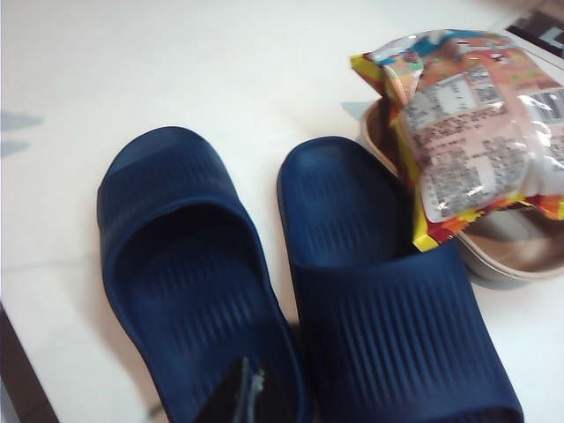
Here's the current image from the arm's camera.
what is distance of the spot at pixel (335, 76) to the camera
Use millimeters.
427 mm
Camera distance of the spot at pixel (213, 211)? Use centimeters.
32.1 cm
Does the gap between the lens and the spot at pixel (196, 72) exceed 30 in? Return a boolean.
False
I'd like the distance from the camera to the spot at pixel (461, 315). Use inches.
8.8 in
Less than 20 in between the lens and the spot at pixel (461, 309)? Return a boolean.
True
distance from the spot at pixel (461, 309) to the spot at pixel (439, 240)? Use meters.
0.040 m
